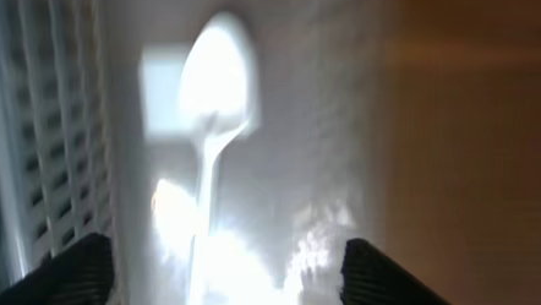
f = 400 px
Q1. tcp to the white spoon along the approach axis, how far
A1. 12.5 cm

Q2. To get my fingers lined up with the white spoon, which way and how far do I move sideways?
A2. left: 0.4 cm

